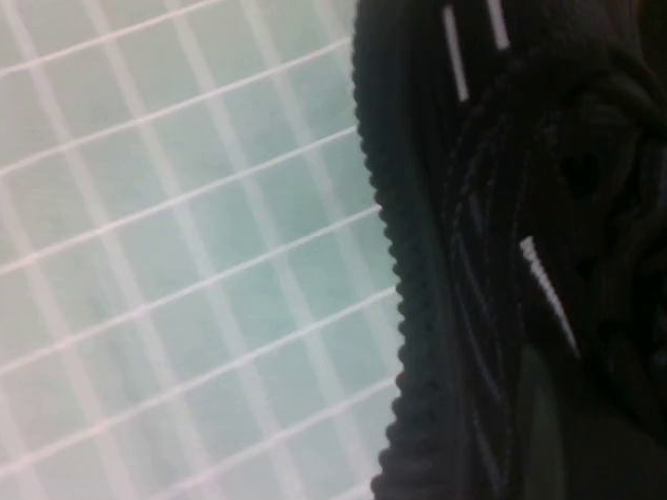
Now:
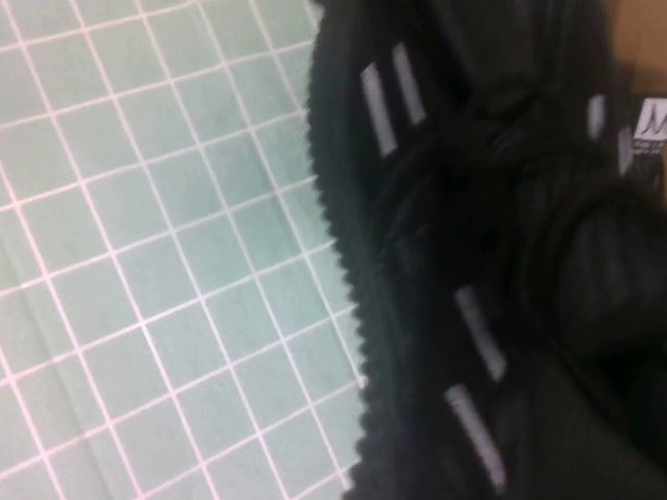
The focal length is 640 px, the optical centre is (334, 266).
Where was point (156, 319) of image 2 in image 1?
[258, 353]
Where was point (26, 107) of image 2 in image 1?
[111, 115]
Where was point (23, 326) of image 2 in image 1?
[117, 366]
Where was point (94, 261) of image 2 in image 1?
[190, 289]
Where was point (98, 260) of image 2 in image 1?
[195, 288]
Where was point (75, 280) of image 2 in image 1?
[171, 312]
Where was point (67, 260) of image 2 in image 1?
[161, 289]
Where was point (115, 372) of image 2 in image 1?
[216, 414]
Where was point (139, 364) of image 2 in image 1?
[241, 406]
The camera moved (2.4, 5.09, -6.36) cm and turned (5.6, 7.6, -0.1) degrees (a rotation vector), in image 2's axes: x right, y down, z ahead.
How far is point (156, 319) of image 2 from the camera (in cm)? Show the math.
In image 1: (258, 353)
Lens distortion: small
Without the rotation = (258, 353) rotated by (-5.6, -7.6, 0.1) degrees = (167, 421)
Disparity in y = 421 − 319 = 102 px
Pixels from centre = 421 − 266 = 155 px
Depth = (focal length × move down − pixels from centre × move ahead) ÷ disparity = (640 × 5.09 − 155 × (-6.36)) ÷ 102 = (3257.6 − (-985.8)) ÷ 102 = 4243.4 ÷ 102 = 41.6 cm
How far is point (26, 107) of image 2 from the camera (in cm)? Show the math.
In image 1: (111, 115)
Lens distortion: small
Without the rotation = (111, 115) rotated by (-5.6, -7.6, 0.1) degrees = (16, 173)
Disparity in y = 173 − 107 = 66 px
Pixels from centre = 173 − 266 = -93 px
Depth = (focal length × move down − pixels from centre × move ahead) ÷ disparity = (640 × 5.09 − (-93) × (-6.36)) ÷ 66 = (3257.6 − 591.48) ÷ 66 = 2666.12 ÷ 66 = 40.4 cm
